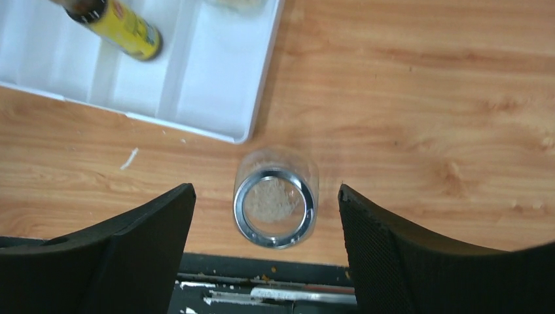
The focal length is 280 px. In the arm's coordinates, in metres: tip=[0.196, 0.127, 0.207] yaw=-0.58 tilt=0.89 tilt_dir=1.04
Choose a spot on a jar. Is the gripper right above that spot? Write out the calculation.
Jar: pixel (278, 199)
Where the gripper would land: (275, 181)
Gap right in the image ≈ -0.003 m
Gap up in the image ≈ -0.028 m
Image right, in the arm's axes = (cos(yaw), sin(yaw)) = (cos(-0.58), sin(-0.58)) = (0.836, -0.548)
Image up, in the arm's axes = (-sin(yaw), cos(yaw)) = (0.548, 0.836)
Move = gap right × image right + gap up × image up = -0.003 × (0.836, -0.548) + (-0.028) × (0.548, 0.836) = (-0.018, -0.022) m
Goal = tip + move = (0.196, 0.127) + (-0.018, -0.022) = (0.178, 0.105) m
Length of the move = √((-0.018)² + (-0.022)²) = 0.028 m
Lined up (within 0.02 m)? 0.028 ≥ 0.02, so no
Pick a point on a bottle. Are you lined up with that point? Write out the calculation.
Bottle: pixel (107, 16)
Where the gripper would land: (275, 181)
Gap right in the image ≈ -0.144 m
Gap up in the image ≈ 0.141 m
Image right, in the arm's axes = (cos(yaw), sin(yaw)) = (cos(-0.58), sin(-0.58)) = (0.836, -0.548)
Image up, in the arm's axes = (-sin(yaw), cos(yaw)) = (0.548, 0.836)
Move = gap right × image right + gap up × image up = -0.144 × (0.836, -0.548) + 0.141 × (0.548, 0.836) = (-0.043, 0.197) m
Goal = tip + move = (0.196, 0.127) + (-0.043, 0.197) = (0.153, 0.324) m
Length of the move = √((-0.043)² + 0.197²) = 0.202 m
Lined up (within 0.02 m)? 0.202 ≥ 0.02, so no
